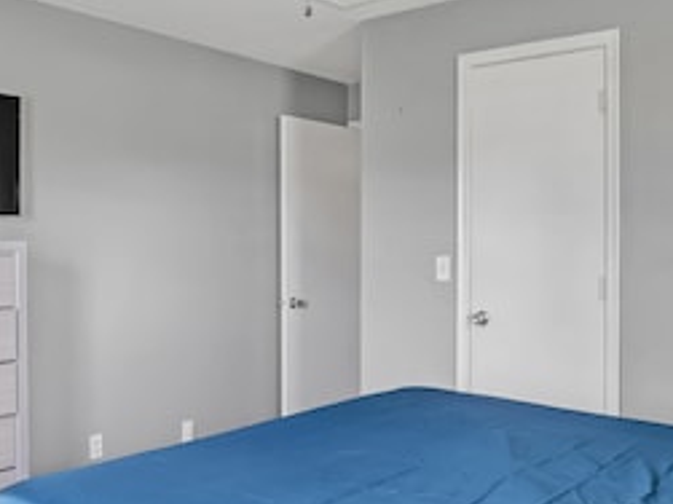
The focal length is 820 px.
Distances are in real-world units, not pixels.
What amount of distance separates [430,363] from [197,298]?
136 centimetres

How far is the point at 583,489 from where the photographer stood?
5.30 ft

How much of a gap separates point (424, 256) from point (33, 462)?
201cm

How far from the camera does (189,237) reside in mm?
4363

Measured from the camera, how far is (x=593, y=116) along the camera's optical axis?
3.37 meters

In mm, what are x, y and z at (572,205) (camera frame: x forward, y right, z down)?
(3424, 959, -192)

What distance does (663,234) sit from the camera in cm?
320

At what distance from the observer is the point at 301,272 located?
15.9 feet

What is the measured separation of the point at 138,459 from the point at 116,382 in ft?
7.88

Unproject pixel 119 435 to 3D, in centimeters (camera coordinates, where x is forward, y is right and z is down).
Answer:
(404, -109, 91)

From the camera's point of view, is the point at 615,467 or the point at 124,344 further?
the point at 124,344

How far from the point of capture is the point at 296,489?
1.54 meters

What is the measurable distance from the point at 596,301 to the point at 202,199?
6.99 feet

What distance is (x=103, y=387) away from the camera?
395 centimetres

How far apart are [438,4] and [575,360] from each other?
1696mm

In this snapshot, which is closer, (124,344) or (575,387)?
(575,387)

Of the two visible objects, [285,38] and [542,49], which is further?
[285,38]

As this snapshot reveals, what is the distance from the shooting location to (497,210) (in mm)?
3621

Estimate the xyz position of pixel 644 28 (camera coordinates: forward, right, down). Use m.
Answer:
(3.24, 1.18, -0.87)

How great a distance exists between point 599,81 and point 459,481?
221 centimetres

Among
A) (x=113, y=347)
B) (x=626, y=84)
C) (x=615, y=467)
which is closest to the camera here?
(x=615, y=467)

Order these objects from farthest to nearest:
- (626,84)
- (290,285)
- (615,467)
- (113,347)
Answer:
1. (290,285)
2. (113,347)
3. (626,84)
4. (615,467)

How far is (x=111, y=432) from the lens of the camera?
4.00 m
